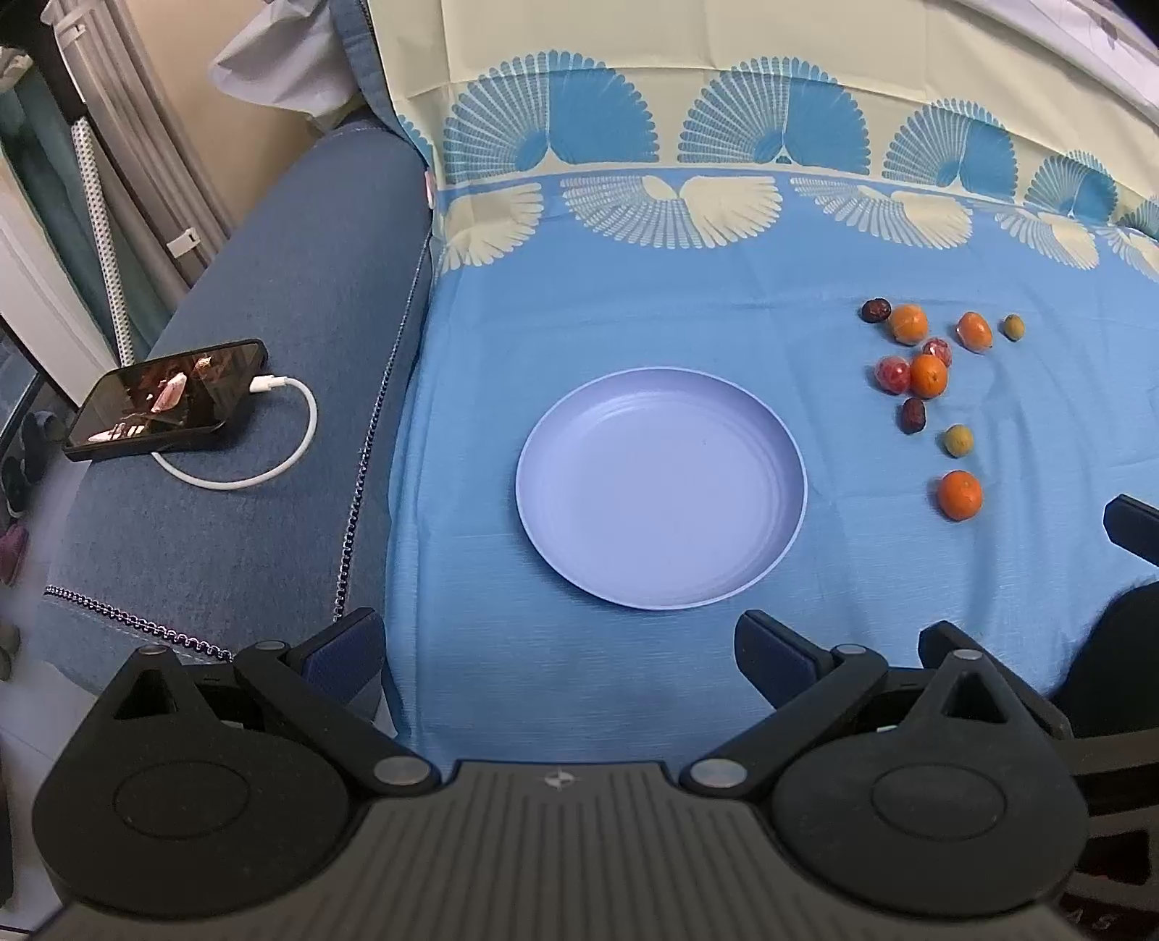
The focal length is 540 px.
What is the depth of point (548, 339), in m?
0.48
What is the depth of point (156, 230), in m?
0.57
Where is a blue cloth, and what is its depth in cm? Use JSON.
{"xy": [508, 664], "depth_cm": 31.9}
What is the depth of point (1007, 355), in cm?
39.6
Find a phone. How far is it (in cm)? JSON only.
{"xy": [174, 399], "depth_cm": 25.8}
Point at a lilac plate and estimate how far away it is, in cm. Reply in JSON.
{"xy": [661, 485], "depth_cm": 37.5}
